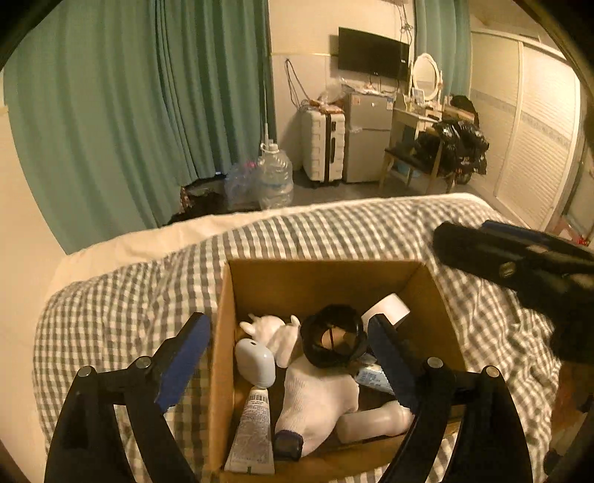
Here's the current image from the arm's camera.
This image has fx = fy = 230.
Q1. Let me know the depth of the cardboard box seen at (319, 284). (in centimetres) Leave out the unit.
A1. 23.0

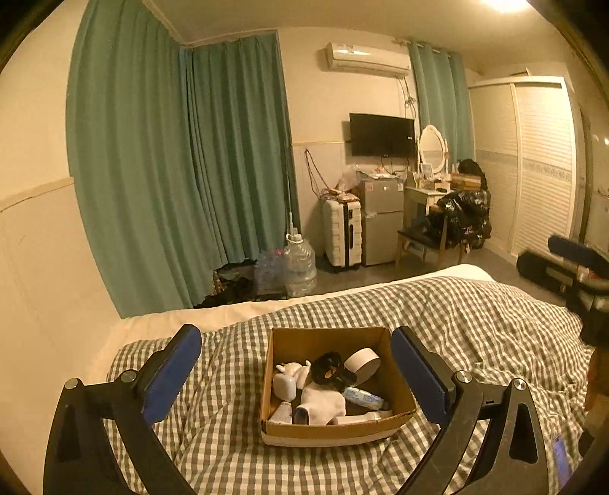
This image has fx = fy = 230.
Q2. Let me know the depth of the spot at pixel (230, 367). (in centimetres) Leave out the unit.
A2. 40.1

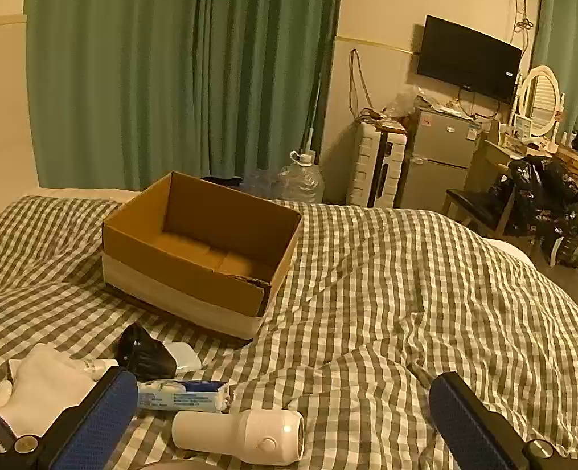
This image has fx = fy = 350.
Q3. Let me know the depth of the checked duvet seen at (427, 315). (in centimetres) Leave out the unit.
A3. 44.1

